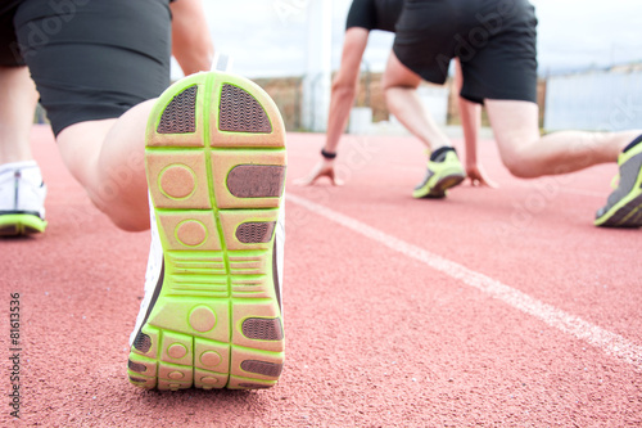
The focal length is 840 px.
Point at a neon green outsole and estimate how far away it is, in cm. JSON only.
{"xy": [213, 237], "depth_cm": 69.6}
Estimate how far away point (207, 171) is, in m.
0.69
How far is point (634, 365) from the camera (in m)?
0.80
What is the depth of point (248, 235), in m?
0.70
